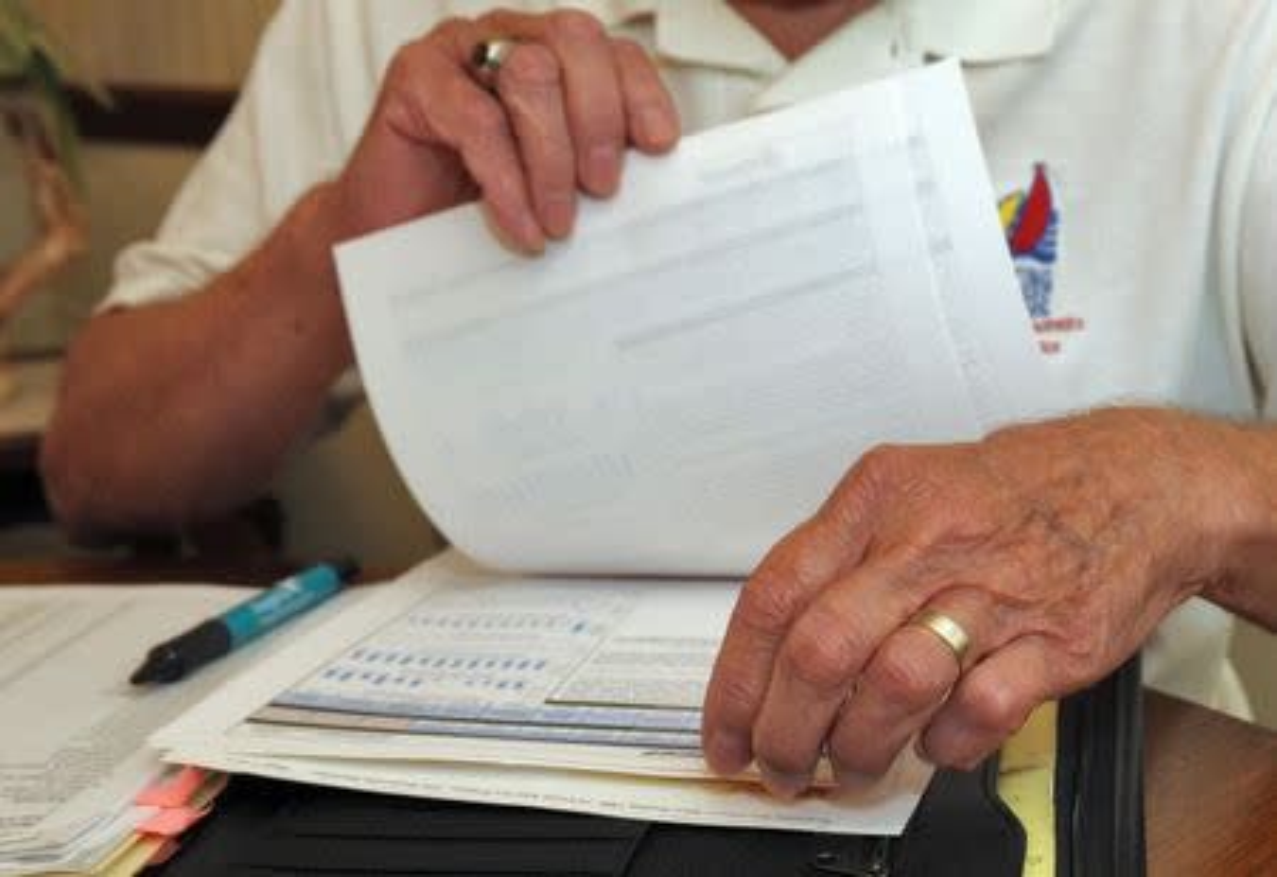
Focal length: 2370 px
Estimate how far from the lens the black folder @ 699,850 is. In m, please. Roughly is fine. Somewhere near 0.63 m.
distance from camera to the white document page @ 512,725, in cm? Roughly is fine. Roughly 68 cm.
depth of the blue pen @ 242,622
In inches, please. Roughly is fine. The blue pen @ 242,622 sits about 32 in away.
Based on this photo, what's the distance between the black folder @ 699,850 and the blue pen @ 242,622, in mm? ~234 mm
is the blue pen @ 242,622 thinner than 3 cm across yes
